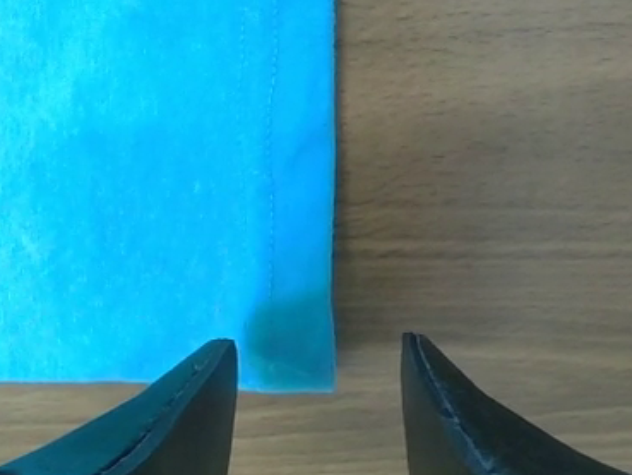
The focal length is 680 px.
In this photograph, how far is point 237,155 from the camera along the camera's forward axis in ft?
0.487

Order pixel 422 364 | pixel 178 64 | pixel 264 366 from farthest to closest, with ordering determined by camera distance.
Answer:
pixel 264 366 > pixel 178 64 > pixel 422 364

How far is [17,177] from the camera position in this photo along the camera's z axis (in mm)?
151

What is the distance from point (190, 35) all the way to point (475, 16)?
57mm

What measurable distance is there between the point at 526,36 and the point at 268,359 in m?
0.092

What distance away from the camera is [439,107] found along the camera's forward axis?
0.475 feet

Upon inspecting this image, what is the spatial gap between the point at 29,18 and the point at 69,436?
0.087 m

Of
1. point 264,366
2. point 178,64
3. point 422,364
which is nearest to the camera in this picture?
point 422,364

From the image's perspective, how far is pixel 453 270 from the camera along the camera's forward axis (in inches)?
6.32

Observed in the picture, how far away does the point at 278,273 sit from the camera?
15.7 cm

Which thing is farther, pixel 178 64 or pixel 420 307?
pixel 420 307

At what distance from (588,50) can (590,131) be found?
1.7cm

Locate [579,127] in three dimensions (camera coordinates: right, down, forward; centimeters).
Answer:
(5.7, -2.4, 14.6)

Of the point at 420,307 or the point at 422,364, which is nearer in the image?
the point at 422,364

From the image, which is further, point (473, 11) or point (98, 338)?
point (98, 338)

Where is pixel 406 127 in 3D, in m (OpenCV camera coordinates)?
(0.020, -0.024, 0.147)

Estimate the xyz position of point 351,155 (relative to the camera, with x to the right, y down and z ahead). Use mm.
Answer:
(8, -18, 149)

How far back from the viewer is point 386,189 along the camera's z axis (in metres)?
0.152

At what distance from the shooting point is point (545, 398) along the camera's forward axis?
176 millimetres

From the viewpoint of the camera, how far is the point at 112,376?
6.73 inches

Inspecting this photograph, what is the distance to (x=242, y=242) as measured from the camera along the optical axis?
0.156 m

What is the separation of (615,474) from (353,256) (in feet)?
0.301

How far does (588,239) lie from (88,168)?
11.5 cm
